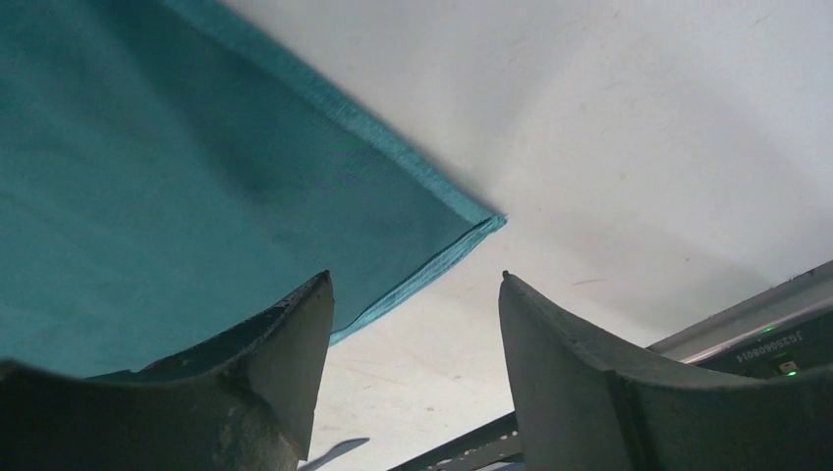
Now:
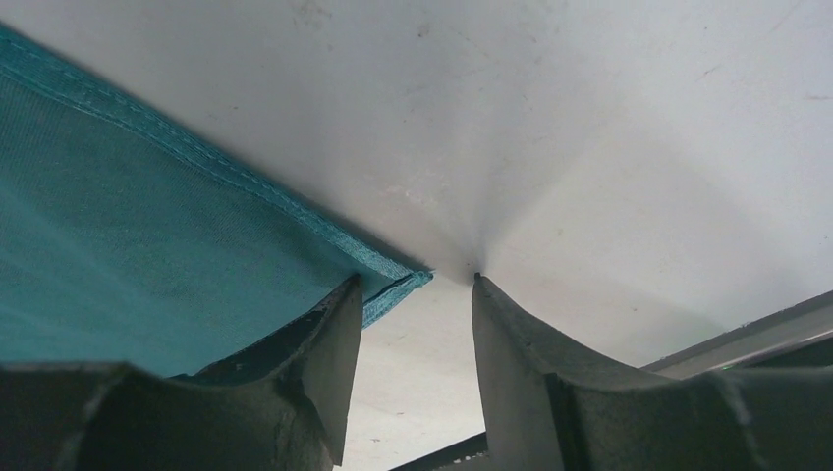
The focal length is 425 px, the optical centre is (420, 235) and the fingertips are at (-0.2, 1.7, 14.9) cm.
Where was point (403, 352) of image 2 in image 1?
[469, 306]
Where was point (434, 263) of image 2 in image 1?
[510, 208]
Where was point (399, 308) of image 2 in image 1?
[472, 255]
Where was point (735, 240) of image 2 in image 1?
[781, 184]
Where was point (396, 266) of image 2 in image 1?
[478, 210]
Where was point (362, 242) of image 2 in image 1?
[452, 186]
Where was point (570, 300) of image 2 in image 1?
[627, 249]
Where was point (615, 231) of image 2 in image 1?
[672, 175]
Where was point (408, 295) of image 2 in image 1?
[482, 241]
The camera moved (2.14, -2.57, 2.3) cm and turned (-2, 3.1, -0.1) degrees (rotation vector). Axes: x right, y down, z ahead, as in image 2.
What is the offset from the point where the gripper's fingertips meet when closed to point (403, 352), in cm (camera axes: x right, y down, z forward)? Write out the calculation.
Same point in image 1: (469, 306)
Lens distortion: small
With the camera's turn undone = (469, 306) rotated by (2, -3.1, 0.1) degrees = (446, 291)
Disparity in y = 291 - 352 = -61 px
Pixels from centre = 291 - 235 = 56 px
Depth = (focal length · move down - pixels from centre · move ahead) / disparity = (425 · (-2.57) - 56 · 2.3) / (-61) = (-1092.25 - 128.8) / (-61) = -1221.05 / (-61) = 20.0 cm
Right of the camera = (x - centre x) · depth / focal length = (403 - 420) · 20.0 / 425 = -0.8 cm
Down from the camera = (y - centre y) · depth / focal length = (352 - 235) · 20.0 / 425 = 5.5 cm
Offset = (right, down, depth) - fingertips = (-0.8, 5.5, 20.0) - (-0.2, 1.7, 14.9) = (-0.6, 3.8, 5.1) cm
Between the fingers? no
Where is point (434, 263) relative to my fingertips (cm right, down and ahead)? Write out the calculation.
Same point in image 1: (510, 208)
Lens distortion: small
With the camera's turn undone = (510, 208) rotated by (2, -3.1, 0.1) degrees = (486, 194)
Disparity in y = 194 - 263 = -69 px
Pixels from centre = 194 - 235 = -41 px
Depth = (focal length · move down - pixels from centre · move ahead) / disparity = (425 · (-2.57) - (-41) · 2.3) / (-69) = (-1092.25 - (-94.3)) / (-69) = -997.95 / (-69) = 14.5 cm
Right of the camera = (x - centre x) · depth / focal length = (434 - 420) · 14.5 / 425 = 0.5 cm
Down from the camera = (y - centre y) · depth / focal length = (263 - 235) · 14.5 / 425 = 1.0 cm
Offset = (right, down, depth) - fingertips = (0.5, 1.0, 14.5) - (-0.2, 1.7, 14.9) = (0.7, -0.7, -0.4) cm
Between the fingers? yes
